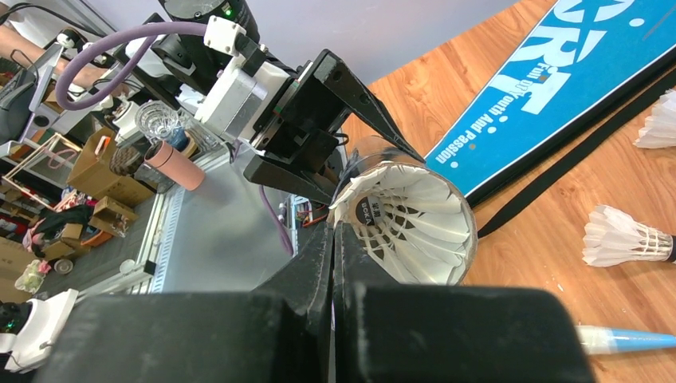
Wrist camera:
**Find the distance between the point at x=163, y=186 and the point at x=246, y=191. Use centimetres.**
about 33.1 cm

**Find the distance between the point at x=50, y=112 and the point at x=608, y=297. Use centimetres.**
about 95.0 cm

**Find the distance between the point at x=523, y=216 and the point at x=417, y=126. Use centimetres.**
about 24.8 cm

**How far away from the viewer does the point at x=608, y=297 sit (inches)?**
about 13.5 in

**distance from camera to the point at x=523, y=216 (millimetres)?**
about 428 mm

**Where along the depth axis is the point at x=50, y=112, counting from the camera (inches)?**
about 26.8 in

